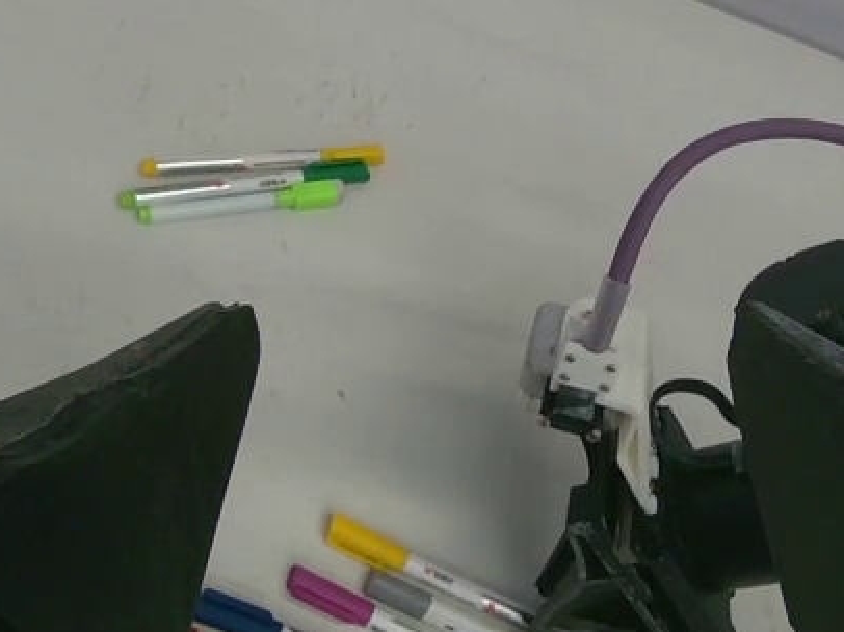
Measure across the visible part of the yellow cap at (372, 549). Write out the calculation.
Actual span: about 4.1 cm
Edges: (329, 526), (404, 567)
Apparent span = sqrt((404 - 329)^2 + (567 - 526)^2) = 85 px
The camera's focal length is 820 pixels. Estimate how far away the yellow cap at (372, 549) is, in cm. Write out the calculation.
Depth = focal length * actual span / apparent span = 820 * 4.1 / 85 = 39.6 cm
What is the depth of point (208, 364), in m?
0.13
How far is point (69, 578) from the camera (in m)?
0.09
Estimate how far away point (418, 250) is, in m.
0.49
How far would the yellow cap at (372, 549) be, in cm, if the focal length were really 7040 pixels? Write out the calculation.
Depth = focal length * actual span / apparent span = 7040 * 4.1 / 85 = 339.6 cm
